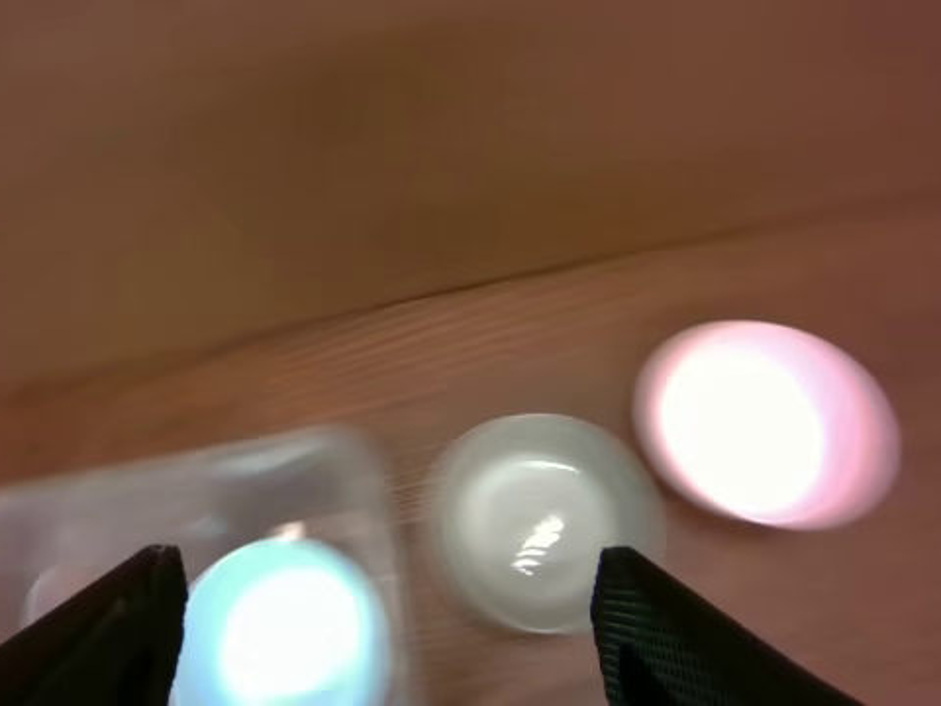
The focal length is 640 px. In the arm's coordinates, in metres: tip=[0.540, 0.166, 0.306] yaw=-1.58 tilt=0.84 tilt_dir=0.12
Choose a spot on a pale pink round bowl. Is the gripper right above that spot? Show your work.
Pale pink round bowl: pixel (765, 414)
Where the gripper would land: (454, 614)
Offset right in the image ≈ 0.198 m
Offset up in the image ≈ 0.115 m
Image right, in the arm's axes = (cos(yaw), sin(yaw)) = (cos(-1.58), sin(-1.58)) = (-0.009, -1.000)
Image up, in the arm's axes = (-sin(yaw), cos(yaw)) = (1.000, -0.009)
Move = offset right × image right + offset up × image up = 0.198 × (-0.009, -1.000) + 0.115 × (1.000, -0.009) = (0.113, -0.199) m
Target = tip + move = (0.540, 0.166) + (0.113, -0.199) = (0.653, -0.033) m
Distance to move = √(0.113² + (-0.199)²) = 0.229 m
Lined up (within 0.02 m)? 0.229 ≥ 0.02, so no
